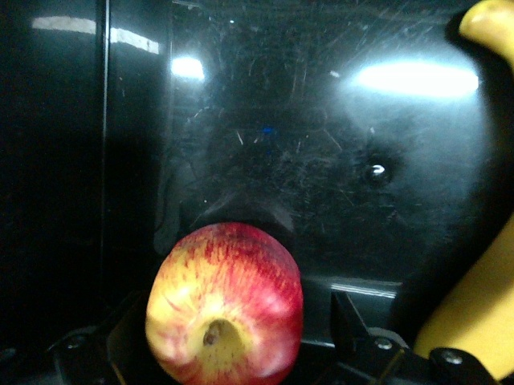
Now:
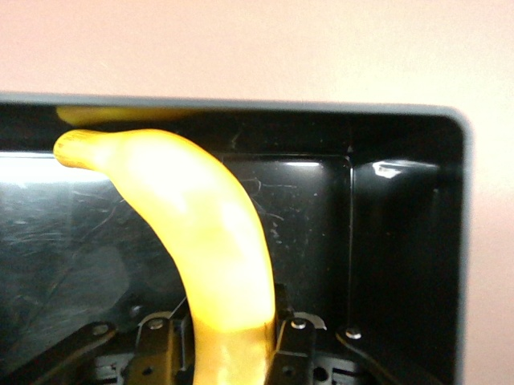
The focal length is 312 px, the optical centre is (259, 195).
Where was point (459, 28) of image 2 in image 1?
out of view
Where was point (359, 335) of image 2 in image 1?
on the gripper
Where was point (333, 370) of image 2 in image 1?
on the gripper
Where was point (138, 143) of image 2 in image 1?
out of view
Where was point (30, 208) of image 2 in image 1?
out of view
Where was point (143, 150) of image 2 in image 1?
out of view
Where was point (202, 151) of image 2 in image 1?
out of view
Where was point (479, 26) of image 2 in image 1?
out of view
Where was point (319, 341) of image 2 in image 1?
on the gripper
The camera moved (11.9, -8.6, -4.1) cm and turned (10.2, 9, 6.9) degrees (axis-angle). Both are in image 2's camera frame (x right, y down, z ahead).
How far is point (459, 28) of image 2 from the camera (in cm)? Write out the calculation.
In image 1: out of view, so can't triangulate
Estimated depth ~ 21.8 cm
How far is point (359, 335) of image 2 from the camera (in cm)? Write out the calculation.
In image 1: it moves with the camera, so can't triangulate
Estimated depth ~ 11.2 cm
